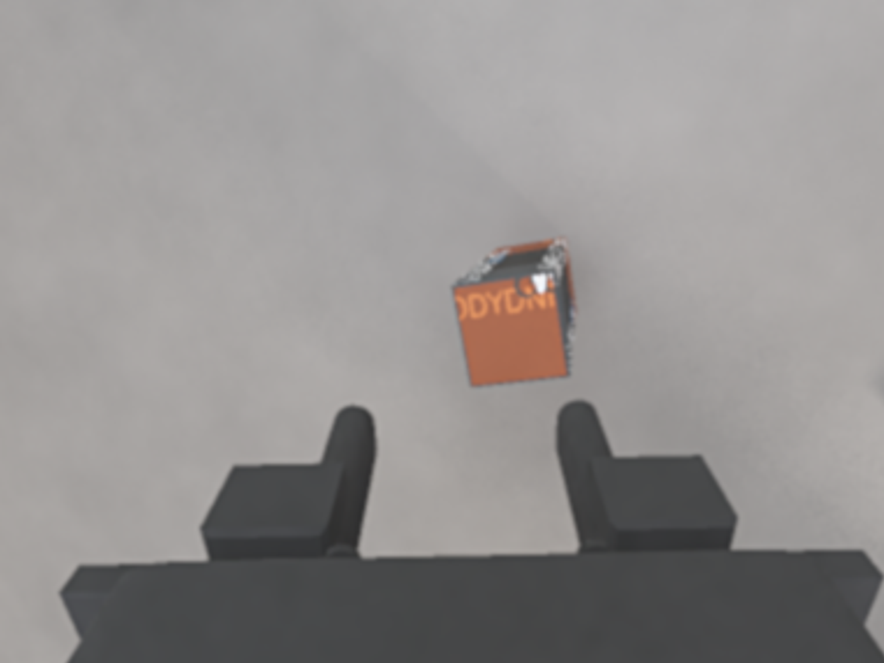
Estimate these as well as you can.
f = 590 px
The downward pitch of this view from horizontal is 70°.
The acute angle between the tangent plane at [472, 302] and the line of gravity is 90°.
